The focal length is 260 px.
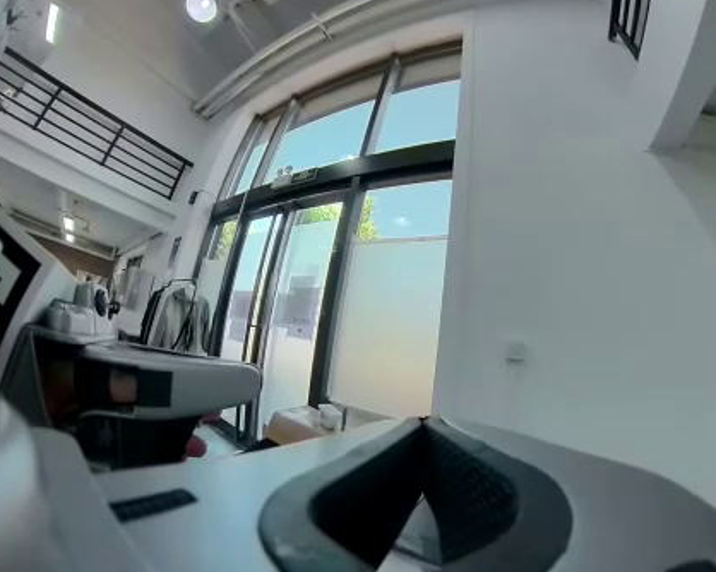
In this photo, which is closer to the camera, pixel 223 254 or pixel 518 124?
pixel 518 124

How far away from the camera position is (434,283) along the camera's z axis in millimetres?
1562

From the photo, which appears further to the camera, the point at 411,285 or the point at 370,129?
the point at 370,129

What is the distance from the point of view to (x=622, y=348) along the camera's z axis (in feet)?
2.28

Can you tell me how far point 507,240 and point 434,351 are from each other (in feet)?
2.48

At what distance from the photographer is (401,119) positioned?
2.17 metres

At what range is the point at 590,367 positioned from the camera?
762 millimetres

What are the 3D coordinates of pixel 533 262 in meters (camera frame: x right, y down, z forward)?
(0.801, -0.116, 1.006)

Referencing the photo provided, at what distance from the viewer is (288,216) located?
2612 mm

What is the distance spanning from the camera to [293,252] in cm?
244.6

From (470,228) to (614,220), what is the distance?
28.99 inches

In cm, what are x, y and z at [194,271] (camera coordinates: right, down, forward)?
(-233.4, -21.0, 357.8)

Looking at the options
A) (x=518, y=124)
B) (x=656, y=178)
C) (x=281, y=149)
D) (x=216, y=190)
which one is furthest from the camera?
(x=216, y=190)

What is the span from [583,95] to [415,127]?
136.1cm

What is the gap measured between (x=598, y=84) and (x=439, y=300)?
1.83 metres

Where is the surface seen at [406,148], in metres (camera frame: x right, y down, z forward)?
(0.349, -1.118, 1.928)

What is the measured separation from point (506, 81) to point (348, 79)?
243.4 centimetres

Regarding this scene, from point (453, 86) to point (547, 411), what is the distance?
270.2 centimetres

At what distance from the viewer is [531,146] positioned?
3.703 ft

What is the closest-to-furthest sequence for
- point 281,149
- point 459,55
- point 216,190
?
point 459,55, point 281,149, point 216,190

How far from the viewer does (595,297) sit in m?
0.81

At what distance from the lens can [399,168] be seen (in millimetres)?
1912

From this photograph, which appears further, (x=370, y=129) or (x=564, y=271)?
(x=370, y=129)
